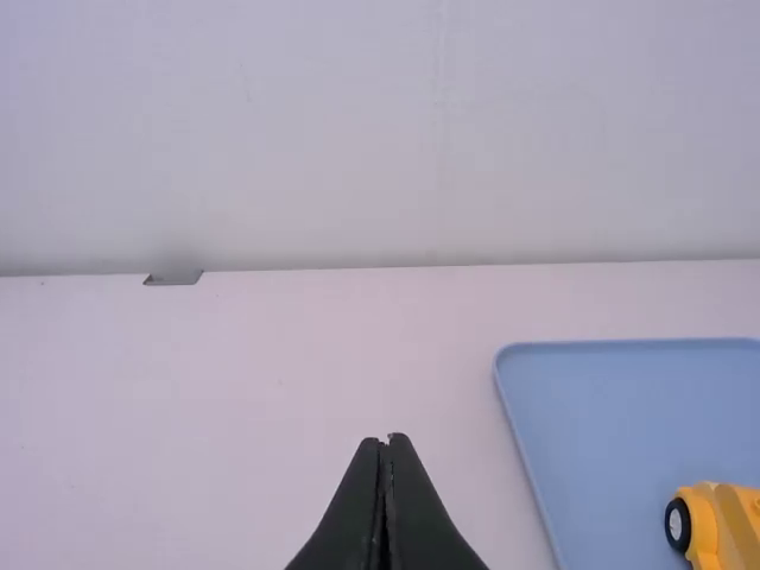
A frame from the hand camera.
Query: What's the distance to the blue tray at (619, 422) from the camera position in cm? No need to be exact. Format: JSON
Result: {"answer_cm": 36}
Query: How much space is there between your fingertips and the black wheel in cm? No need to be exact. Format: JSON
Result: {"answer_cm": 27}
Query: Is the blue tray left or right of the robot hand? Format: JSON
Result: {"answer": "right"}
